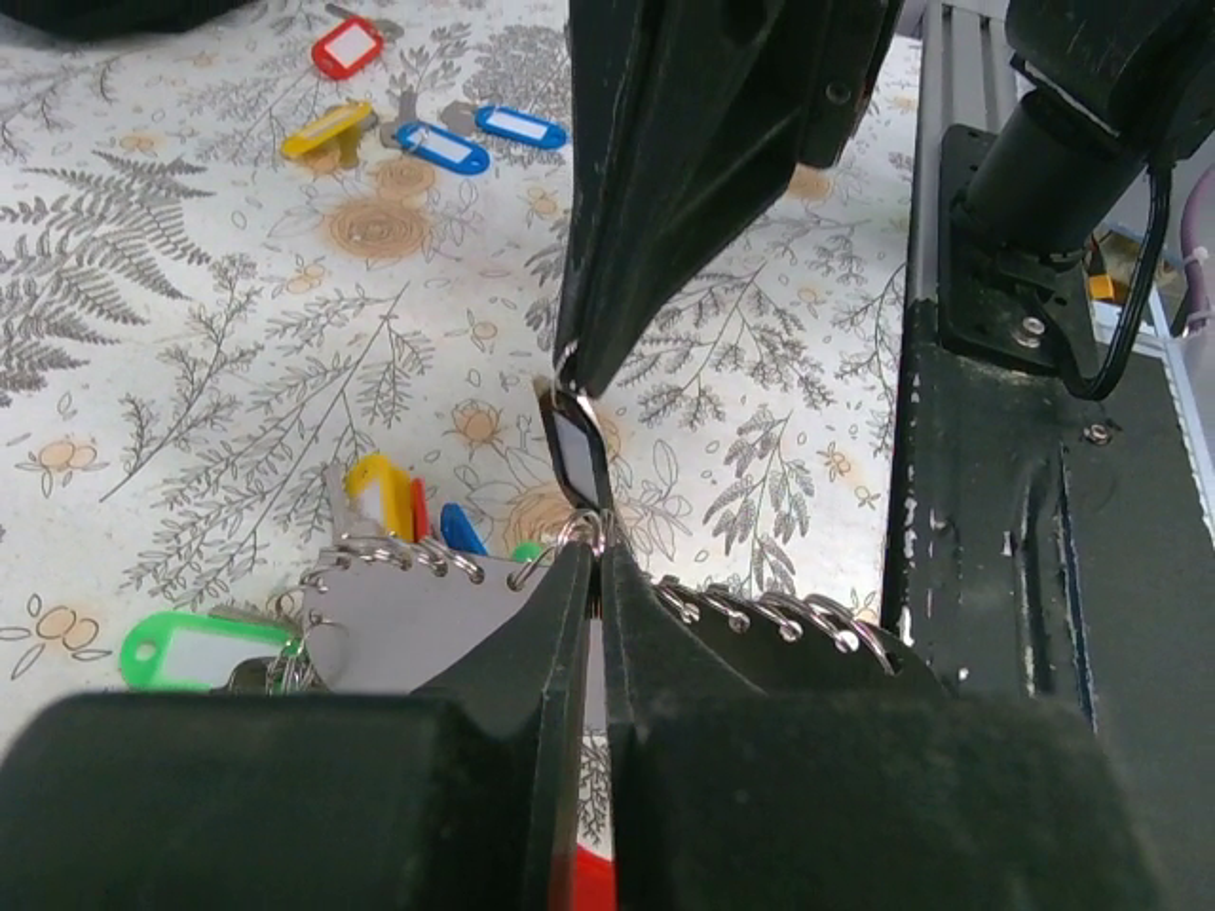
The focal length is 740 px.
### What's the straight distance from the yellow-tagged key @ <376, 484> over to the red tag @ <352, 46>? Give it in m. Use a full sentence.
The straight-line distance between the yellow-tagged key @ <376, 484> and the red tag @ <352, 46> is 0.286 m.

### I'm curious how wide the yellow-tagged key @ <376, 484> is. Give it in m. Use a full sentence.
Width-wise, the yellow-tagged key @ <376, 484> comes in at 0.018 m.

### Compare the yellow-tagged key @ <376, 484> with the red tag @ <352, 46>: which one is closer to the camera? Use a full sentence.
Between the red tag @ <352, 46> and the yellow-tagged key @ <376, 484>, the nearer to the camera turns out to be the yellow-tagged key.

